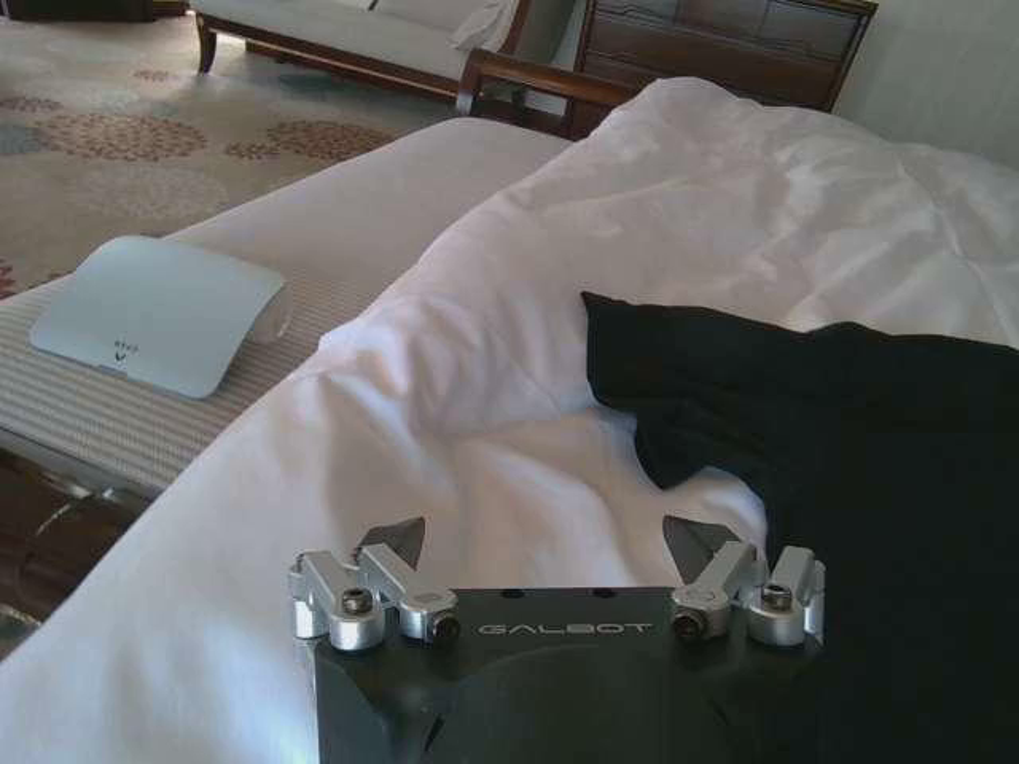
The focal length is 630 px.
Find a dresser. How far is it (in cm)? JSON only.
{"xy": [776, 51], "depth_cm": 258.0}
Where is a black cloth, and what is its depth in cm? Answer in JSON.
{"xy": [871, 438], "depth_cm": 35.6}
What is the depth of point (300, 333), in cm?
66.4
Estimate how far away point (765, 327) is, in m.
0.40
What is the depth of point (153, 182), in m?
1.98
